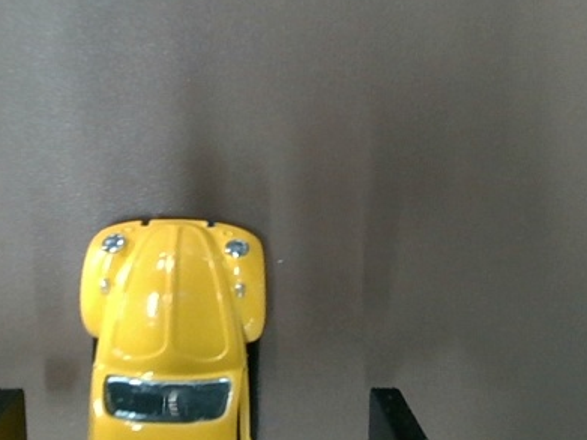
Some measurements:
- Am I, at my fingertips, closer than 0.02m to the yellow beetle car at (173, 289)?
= Nope
